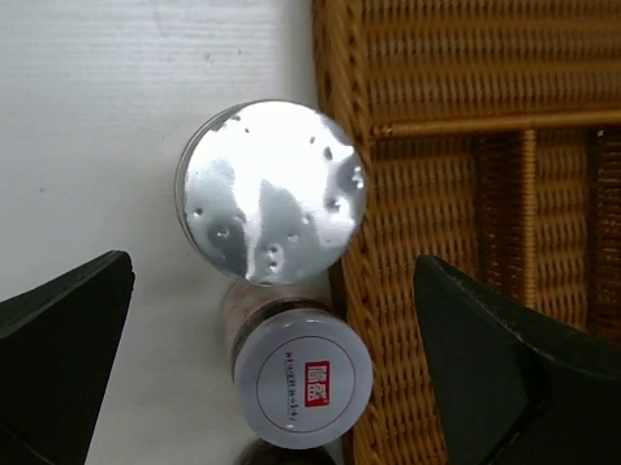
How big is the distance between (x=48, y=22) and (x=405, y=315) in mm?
267

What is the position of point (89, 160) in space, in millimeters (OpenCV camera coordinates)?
(-122, -40, 275)

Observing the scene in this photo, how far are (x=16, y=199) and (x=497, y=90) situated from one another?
0.956 ft

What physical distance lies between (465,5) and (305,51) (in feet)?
0.34

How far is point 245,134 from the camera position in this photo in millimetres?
148

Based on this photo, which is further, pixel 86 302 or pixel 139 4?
pixel 139 4

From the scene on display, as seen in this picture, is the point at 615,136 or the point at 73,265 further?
the point at 615,136

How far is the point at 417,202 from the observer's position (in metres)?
0.32

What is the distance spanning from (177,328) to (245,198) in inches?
6.86

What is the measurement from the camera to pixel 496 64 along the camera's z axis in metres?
0.32

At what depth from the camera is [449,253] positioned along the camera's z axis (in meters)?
0.33

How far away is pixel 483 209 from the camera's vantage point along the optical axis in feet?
1.05

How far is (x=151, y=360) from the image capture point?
300mm

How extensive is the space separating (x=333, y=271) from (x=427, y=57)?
0.14 m

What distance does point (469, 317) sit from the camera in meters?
0.10

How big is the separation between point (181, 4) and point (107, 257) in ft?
0.63

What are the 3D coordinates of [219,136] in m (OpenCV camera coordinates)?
(-0.026, -0.028, 0.146)

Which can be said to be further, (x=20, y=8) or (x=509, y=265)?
(x=509, y=265)

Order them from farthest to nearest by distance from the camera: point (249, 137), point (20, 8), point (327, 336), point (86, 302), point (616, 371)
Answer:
point (20, 8), point (327, 336), point (249, 137), point (86, 302), point (616, 371)

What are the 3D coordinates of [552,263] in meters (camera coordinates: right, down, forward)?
(0.163, 0.021, 0.351)

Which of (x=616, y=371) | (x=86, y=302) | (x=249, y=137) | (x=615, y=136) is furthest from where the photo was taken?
(x=615, y=136)

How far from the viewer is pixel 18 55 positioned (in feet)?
0.84

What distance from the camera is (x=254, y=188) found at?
0.15 metres
